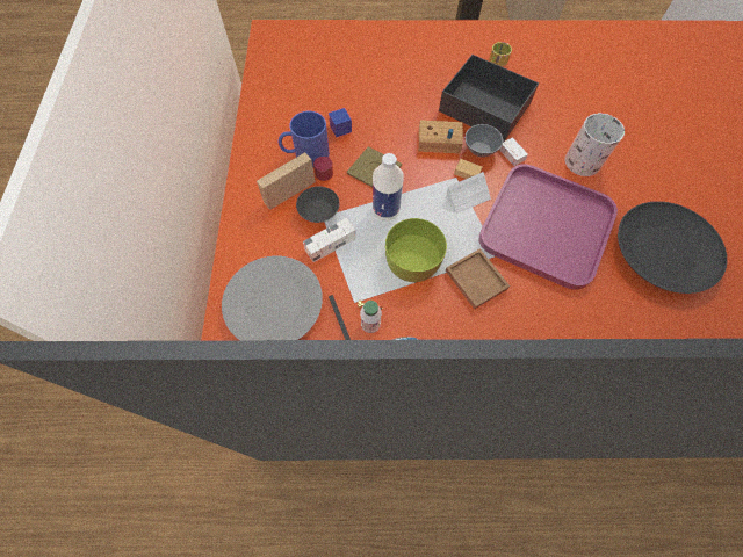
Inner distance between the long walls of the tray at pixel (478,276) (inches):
3.3
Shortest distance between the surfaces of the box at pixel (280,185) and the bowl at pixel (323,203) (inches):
1.0
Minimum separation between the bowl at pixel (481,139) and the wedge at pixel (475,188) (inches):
2.4
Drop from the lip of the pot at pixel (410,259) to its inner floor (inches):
2.5
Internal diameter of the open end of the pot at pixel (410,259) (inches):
5.3
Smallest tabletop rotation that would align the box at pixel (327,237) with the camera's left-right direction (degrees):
33
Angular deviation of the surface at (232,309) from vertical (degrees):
68
